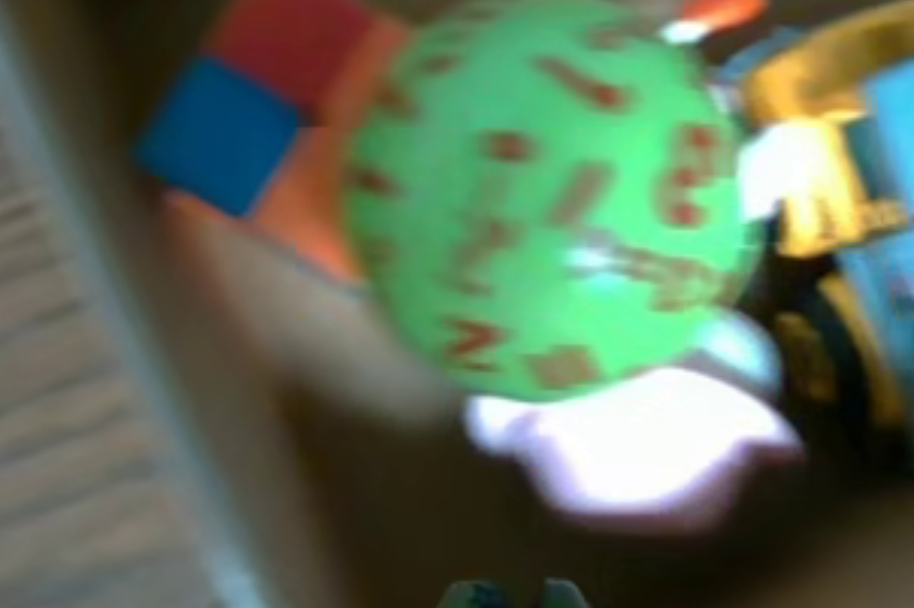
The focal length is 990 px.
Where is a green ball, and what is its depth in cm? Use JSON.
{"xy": [555, 240], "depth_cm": 13.0}
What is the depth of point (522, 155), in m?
0.130
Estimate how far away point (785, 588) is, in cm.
20.0
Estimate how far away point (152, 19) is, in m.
0.235
